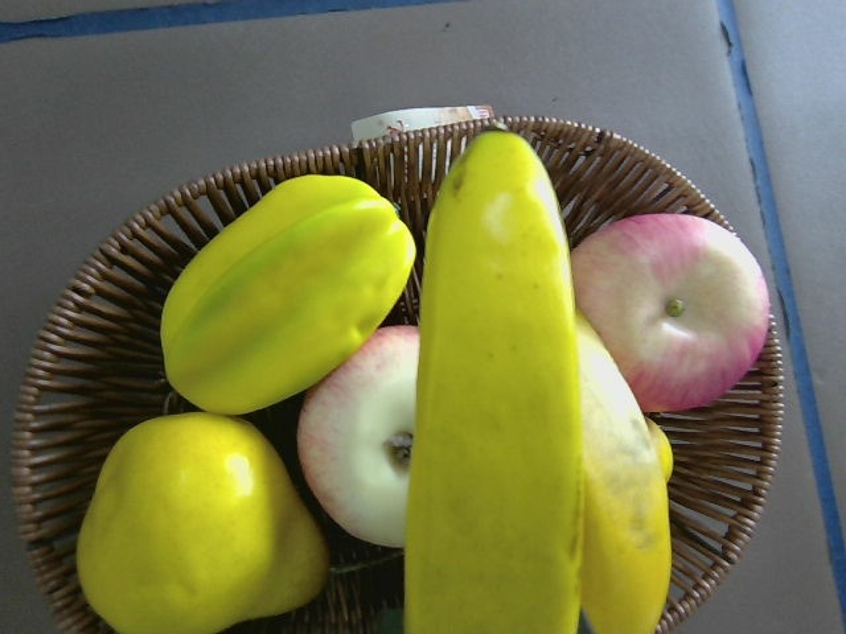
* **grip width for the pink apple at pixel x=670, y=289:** 0.068 m
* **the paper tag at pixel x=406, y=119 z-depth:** 0.283 m
